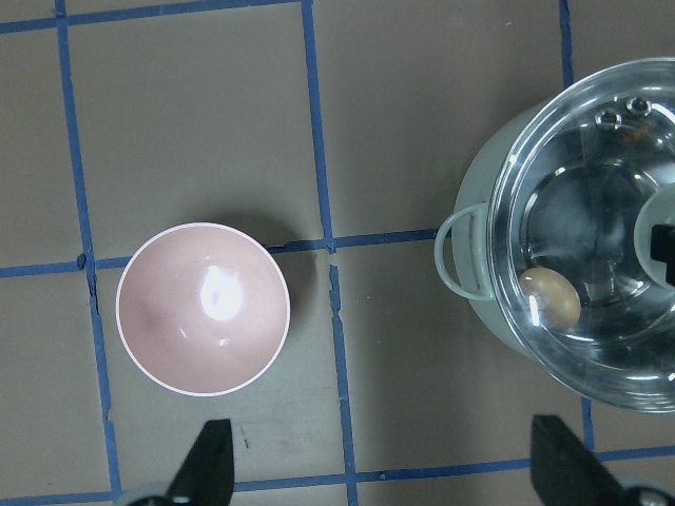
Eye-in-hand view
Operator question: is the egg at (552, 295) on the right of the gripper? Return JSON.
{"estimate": true}
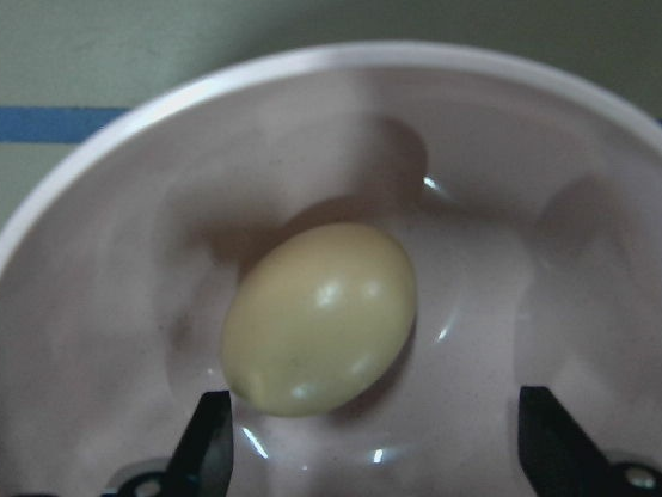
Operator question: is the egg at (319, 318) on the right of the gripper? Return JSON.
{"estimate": false}
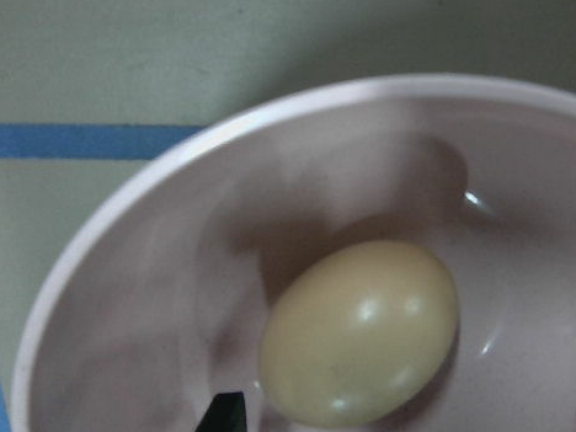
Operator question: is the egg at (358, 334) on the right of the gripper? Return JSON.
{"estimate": false}
